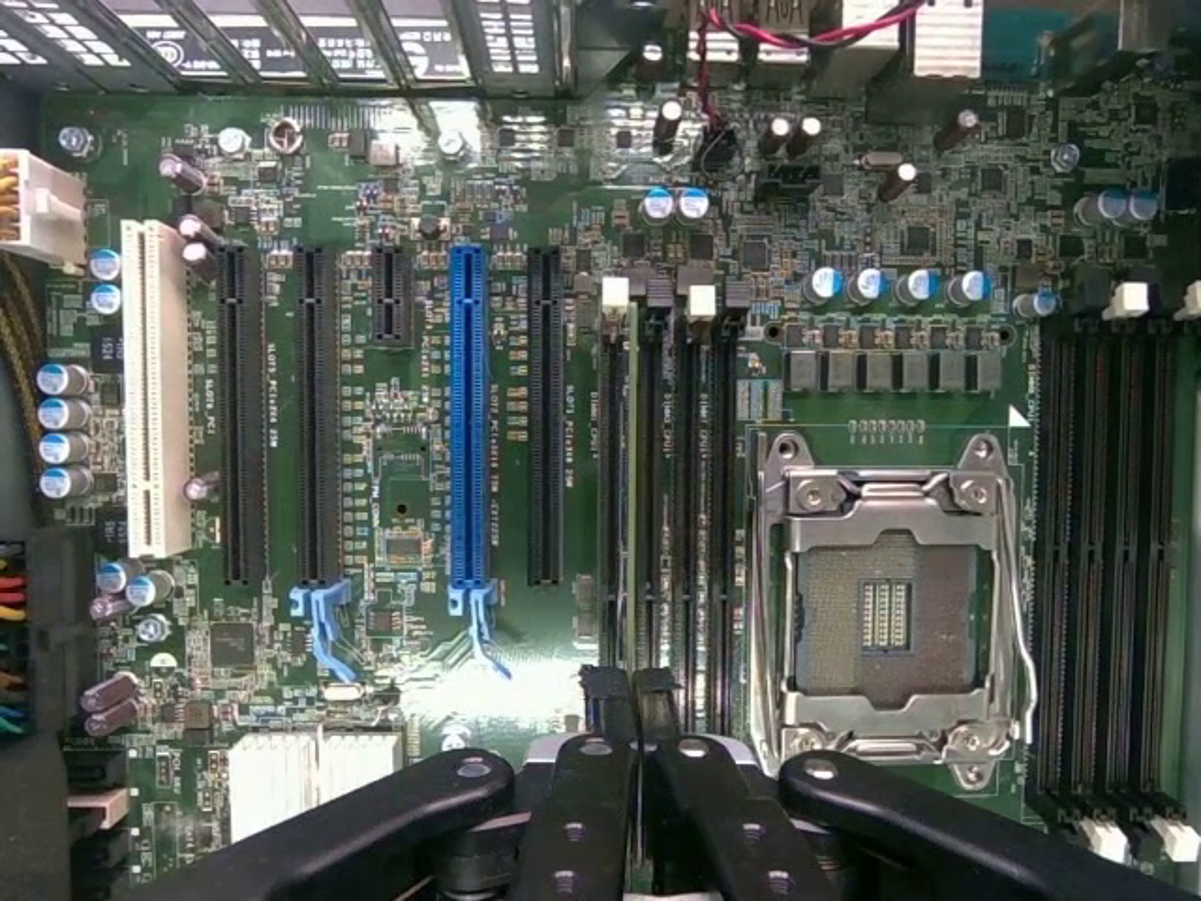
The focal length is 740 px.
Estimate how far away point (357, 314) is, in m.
0.202
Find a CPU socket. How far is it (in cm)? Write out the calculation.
Location: (886, 610)
Opposite edges: (890, 760), (893, 467)
Span in the image = sqrt((893 - 890)**2 + (760 - 467)**2) = 293 px
Actual span ~ 8.3 cm
Depth = focal length * actual span / span in the image = 740 * 8.3 / 293 = 21.0 cm
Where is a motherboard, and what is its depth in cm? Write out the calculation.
Location: (464, 417)
Opposite edges: (44, 489), (1186, 469)
Span in the image = sqrt((1186 - 44)**2 + (489 - 469)**2) = 1142 px
Actual span ~ 31.7 cm
Depth = focal length * actual span / span in the image = 740 * 31.7 / 1142 = 20.5 cm
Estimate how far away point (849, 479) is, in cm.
20.5
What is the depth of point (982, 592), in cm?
20.9
